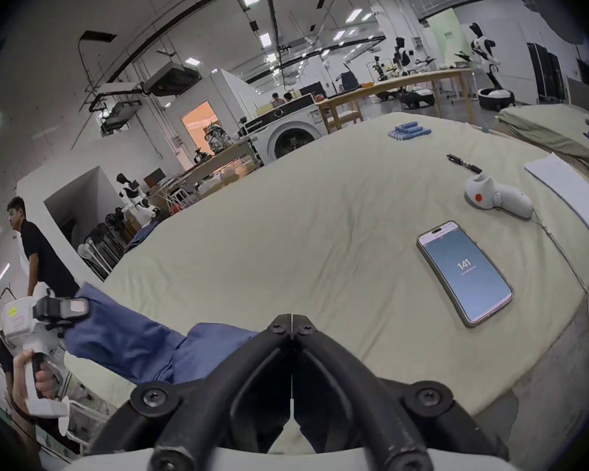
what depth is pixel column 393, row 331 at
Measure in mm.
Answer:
~193 millimetres
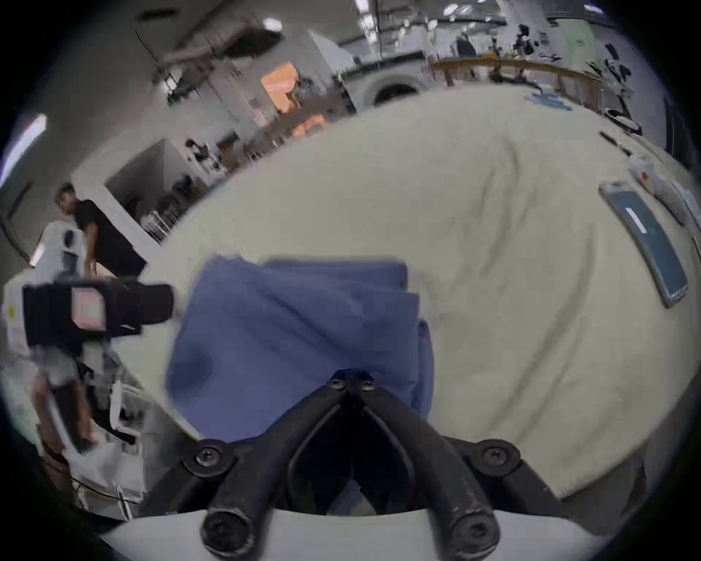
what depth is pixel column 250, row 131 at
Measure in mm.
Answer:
~4540 millimetres
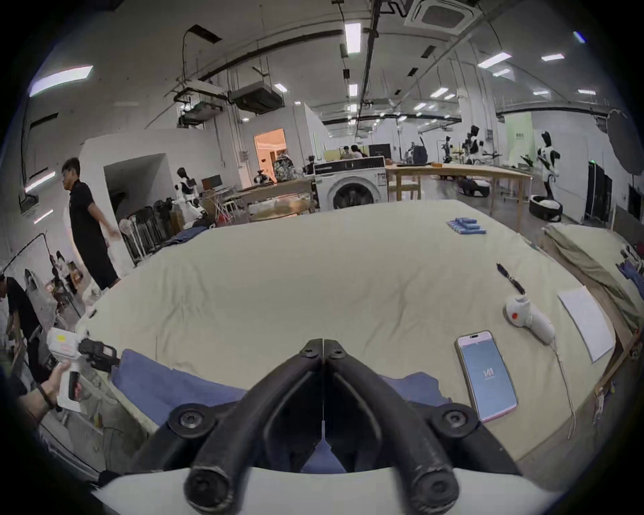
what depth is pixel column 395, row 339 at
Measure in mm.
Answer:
~295 millimetres
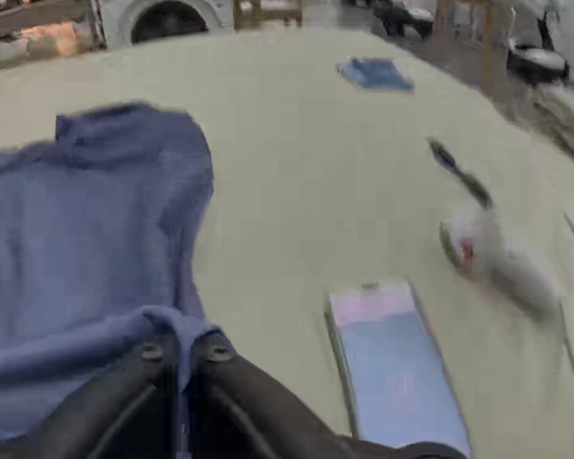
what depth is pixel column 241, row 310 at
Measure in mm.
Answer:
~265 millimetres
